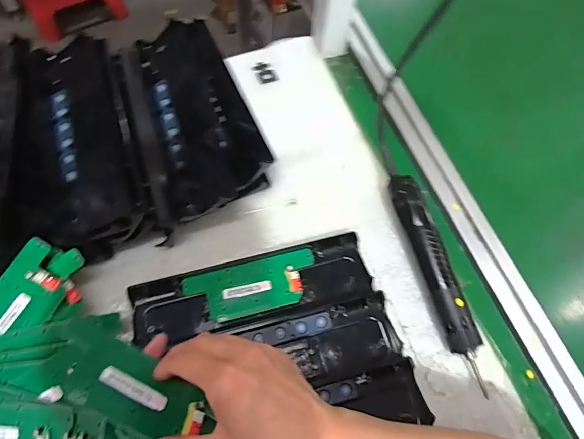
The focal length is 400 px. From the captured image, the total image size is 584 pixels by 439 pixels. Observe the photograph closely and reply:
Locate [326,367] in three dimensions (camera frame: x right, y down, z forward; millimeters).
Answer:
(35, 147, 398)

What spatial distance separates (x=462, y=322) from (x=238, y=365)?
0.816 ft

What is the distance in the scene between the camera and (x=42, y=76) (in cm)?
44.5

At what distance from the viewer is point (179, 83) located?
474 mm

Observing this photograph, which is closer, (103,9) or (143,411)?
(143,411)

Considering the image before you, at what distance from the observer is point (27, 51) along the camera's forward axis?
17.92 inches

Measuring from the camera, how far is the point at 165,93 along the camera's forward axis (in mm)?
484

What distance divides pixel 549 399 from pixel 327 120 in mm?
401

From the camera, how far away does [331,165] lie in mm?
503

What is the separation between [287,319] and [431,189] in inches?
9.58

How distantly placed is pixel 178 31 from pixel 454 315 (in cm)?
46.1

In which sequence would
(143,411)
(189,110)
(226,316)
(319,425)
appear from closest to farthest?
(319,425)
(143,411)
(226,316)
(189,110)

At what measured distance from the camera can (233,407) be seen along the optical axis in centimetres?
23.8

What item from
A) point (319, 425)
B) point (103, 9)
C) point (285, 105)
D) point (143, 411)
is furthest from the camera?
point (103, 9)

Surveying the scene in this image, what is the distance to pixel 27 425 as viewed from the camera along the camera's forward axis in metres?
0.346

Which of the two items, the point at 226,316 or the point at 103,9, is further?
the point at 103,9

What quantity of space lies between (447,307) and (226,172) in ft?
0.940

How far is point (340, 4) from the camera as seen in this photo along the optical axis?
515 mm

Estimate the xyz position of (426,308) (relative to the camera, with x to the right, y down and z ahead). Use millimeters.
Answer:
(145, 96, 429)

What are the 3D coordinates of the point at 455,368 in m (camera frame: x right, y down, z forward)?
(0.165, 0.151, 0.403)

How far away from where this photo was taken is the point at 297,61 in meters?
0.581

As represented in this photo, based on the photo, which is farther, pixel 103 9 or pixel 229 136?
pixel 103 9
